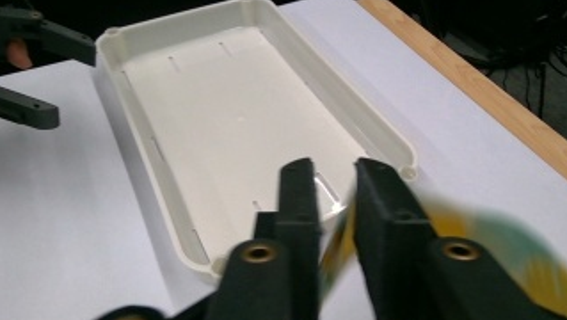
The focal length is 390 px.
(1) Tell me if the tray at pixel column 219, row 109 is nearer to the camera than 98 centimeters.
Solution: yes
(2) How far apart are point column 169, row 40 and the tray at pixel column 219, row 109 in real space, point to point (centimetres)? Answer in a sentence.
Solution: The distance is about 12.9 centimeters.
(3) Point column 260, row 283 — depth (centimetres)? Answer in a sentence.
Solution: It's 6.0 centimeters away.
